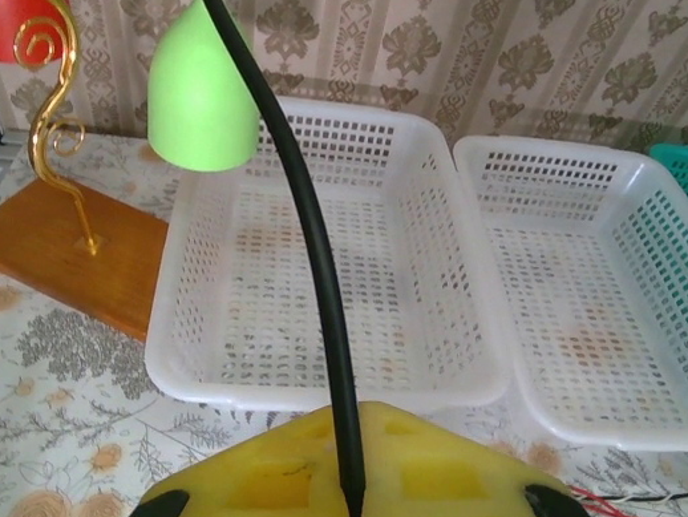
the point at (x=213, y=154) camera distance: 37.2 centimetres.
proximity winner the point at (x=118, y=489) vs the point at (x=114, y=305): The point at (x=118, y=489).
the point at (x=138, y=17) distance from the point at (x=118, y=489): 45.9 centimetres.
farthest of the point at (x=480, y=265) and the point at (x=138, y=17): The point at (x=138, y=17).
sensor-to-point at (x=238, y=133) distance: 37.2 centimetres.
